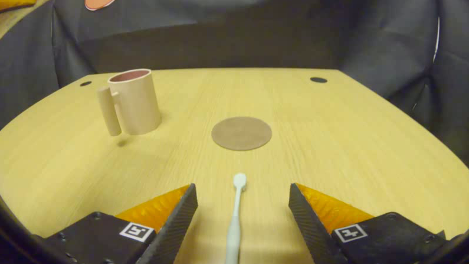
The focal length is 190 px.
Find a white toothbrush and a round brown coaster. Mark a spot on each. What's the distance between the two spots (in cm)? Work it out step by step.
White toothbrush: pixel (233, 234), depth ≈ 12.7 cm
Round brown coaster: pixel (241, 133), depth ≈ 28.5 cm
Gap in the image plane ≈ 7.6 cm
Depth gap = 28.5 − 12.7 = 15.8 cm
Distance = √(gap in the image plane² + depth gap²) = √(7.6² + 15.8²) = 17.5 cm
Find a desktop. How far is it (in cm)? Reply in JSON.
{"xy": [369, 145], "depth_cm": 24.7}
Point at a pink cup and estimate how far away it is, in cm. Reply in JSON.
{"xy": [133, 101], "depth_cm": 24.1}
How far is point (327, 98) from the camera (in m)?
0.412
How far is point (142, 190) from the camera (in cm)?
16.8
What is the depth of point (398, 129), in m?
0.281
